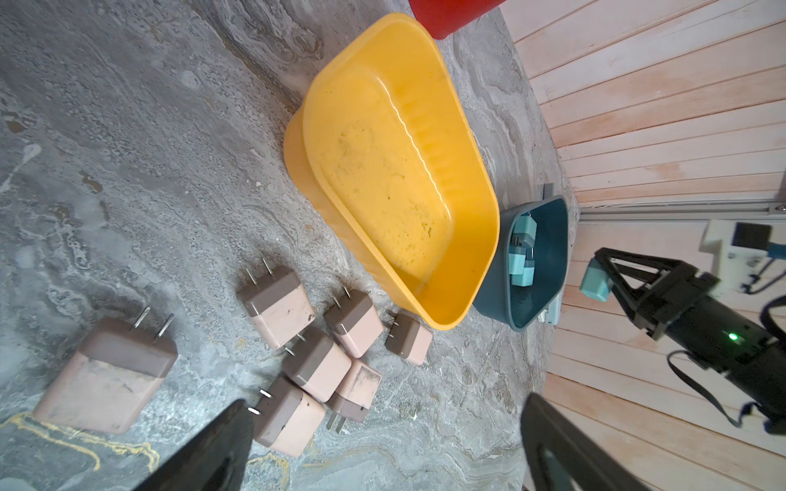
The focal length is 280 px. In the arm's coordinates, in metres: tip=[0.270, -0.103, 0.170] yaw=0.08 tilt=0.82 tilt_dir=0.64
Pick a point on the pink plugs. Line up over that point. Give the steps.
Pink plugs: at (316, 365)
Going straight down, the gripper lands at: (260, 320)
Error right in the image ≈ 0.042 m
Error up in the image ≈ -0.043 m
Image right, in the arm's axes = (cos(yaw), sin(yaw)) = (cos(0.08), sin(0.08)) = (0.997, 0.080)
Image up, in the arm's axes = (-sin(yaw), cos(yaw)) = (-0.080, 0.997)
Move = error right × image right + error up × image up = 0.042 × (0.997, 0.080) + (-0.043) × (-0.080, 0.997) = (0.045, -0.040) m
Target = tip + move = (0.270, -0.103) + (0.045, -0.040) = (0.315, -0.143) m
Distance to move = √(0.045² + (-0.040)²) = 0.060 m
Lined up before moving (within 0.02 m)? 0.060 ≥ 0.02, so no
